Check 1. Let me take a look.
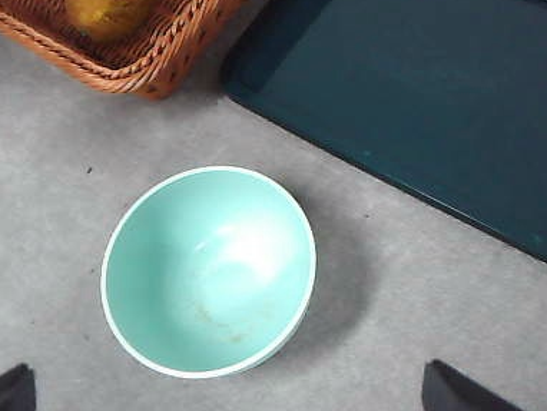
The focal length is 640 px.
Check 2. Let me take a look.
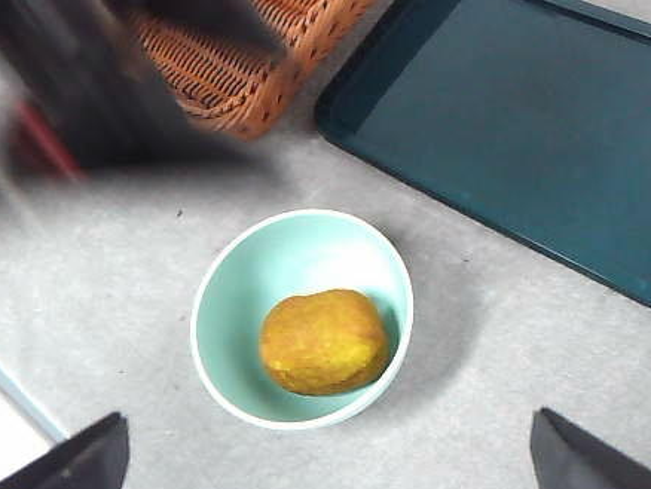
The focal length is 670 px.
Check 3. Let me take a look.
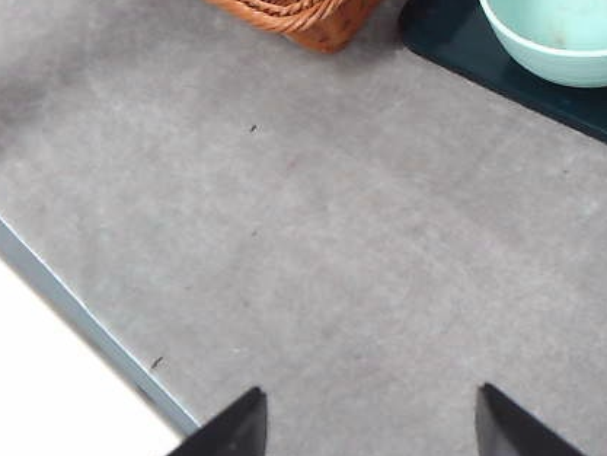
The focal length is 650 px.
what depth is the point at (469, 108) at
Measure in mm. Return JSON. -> {"result_mm": 381}
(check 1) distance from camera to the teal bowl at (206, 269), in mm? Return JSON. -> {"result_mm": 400}
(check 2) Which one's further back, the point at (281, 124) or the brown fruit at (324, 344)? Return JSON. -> {"result": "point at (281, 124)"}
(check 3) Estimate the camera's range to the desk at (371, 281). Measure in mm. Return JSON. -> {"result_mm": 354}
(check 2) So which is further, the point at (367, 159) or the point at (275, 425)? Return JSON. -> {"result": "point at (367, 159)"}
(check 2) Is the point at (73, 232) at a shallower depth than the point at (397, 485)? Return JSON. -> {"result": false}
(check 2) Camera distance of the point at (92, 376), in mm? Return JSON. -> {"result_mm": 426}
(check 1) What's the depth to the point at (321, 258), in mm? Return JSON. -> {"result_mm": 392}
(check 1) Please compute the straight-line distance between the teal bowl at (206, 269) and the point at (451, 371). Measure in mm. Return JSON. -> {"result_mm": 294}
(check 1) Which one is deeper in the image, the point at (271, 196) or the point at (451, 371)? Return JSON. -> {"result": "point at (271, 196)"}
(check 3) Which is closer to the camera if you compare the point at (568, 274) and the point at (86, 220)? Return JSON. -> {"result": "point at (568, 274)"}
